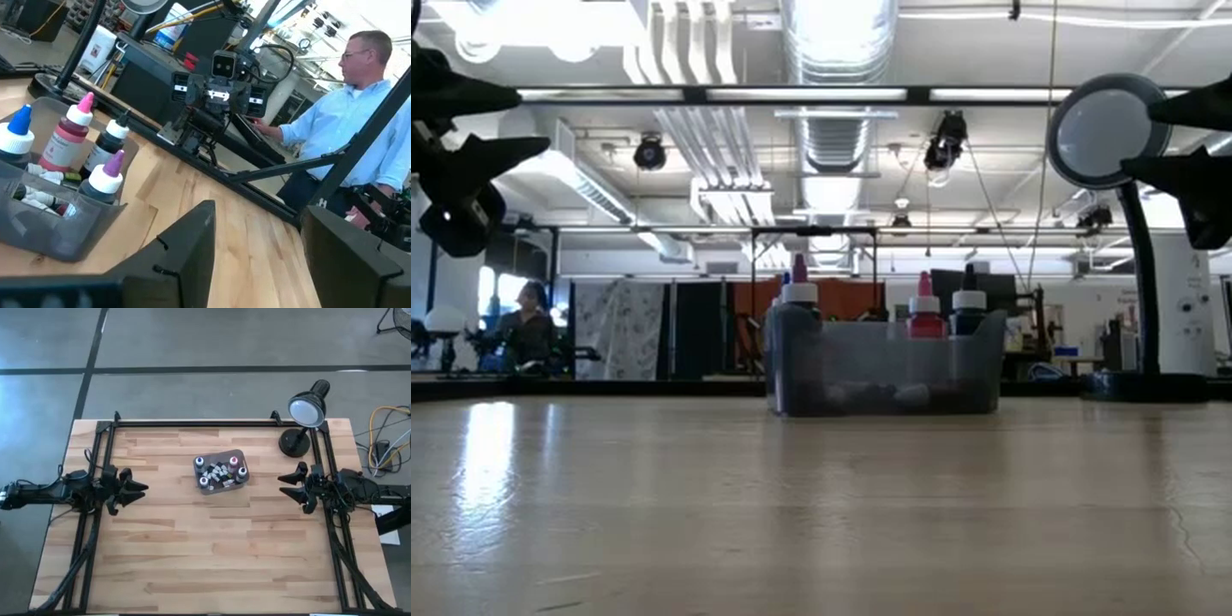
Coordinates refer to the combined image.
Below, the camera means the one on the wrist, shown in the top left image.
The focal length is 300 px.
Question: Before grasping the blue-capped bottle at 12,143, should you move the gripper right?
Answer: Nope

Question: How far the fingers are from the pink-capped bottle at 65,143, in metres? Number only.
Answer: 0.211

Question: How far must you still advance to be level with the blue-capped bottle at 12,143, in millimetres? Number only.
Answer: 112

